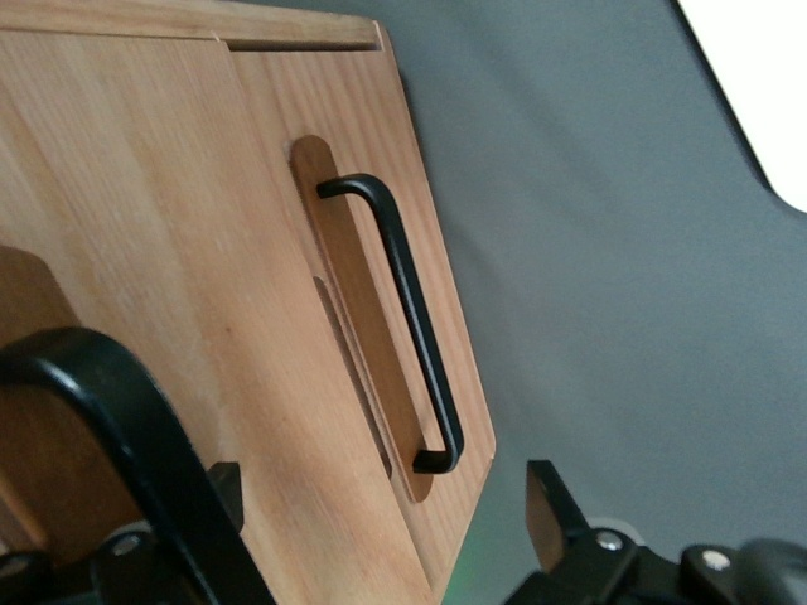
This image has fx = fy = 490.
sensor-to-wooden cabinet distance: 0.137m
